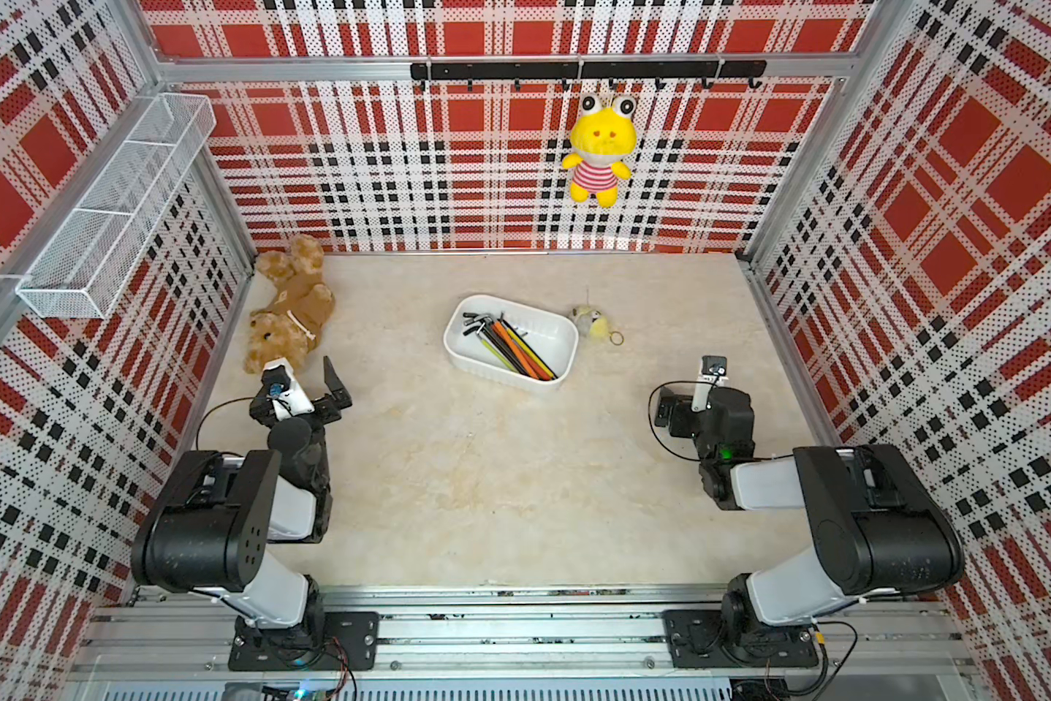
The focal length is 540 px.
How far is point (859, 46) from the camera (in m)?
0.899
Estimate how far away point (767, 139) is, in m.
1.052
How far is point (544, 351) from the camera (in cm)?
107.1
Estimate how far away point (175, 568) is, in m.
0.448
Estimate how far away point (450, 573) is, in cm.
81.7
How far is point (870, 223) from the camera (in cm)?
91.9
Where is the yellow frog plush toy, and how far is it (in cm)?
(602, 134), 93.0 cm
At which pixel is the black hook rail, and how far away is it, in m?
(564, 71), 0.904 m
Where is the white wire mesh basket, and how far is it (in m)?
(80, 275), 0.695 m
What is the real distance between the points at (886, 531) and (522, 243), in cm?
92.8
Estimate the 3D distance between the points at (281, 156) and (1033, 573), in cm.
132.1
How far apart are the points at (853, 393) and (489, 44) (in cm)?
89.2
